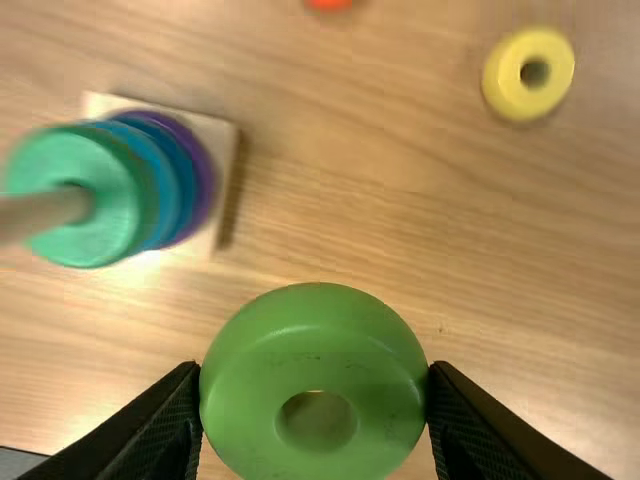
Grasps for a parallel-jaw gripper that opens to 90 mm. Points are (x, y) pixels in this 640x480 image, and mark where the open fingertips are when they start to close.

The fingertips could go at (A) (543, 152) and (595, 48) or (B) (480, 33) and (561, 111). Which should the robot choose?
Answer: B

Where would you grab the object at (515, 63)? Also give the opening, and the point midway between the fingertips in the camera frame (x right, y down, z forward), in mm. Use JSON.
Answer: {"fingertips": [[509, 16], [527, 135]], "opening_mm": 69, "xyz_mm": [122, -98, 229]}

